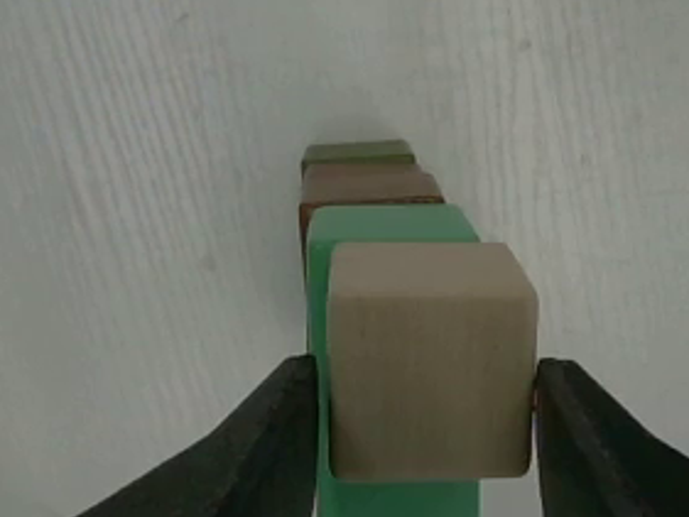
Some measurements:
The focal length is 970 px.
Please give distance of the surface at (528,45) from the surface at (138,207). In centimetres, please. Digits only.
12.0
How distant is the surface at (415,207) from the surface at (317,62) in centimetres? Digits only.
10.0
what depth is the surface at (660,69) at
In centimetres, please. Digits only.
27.2
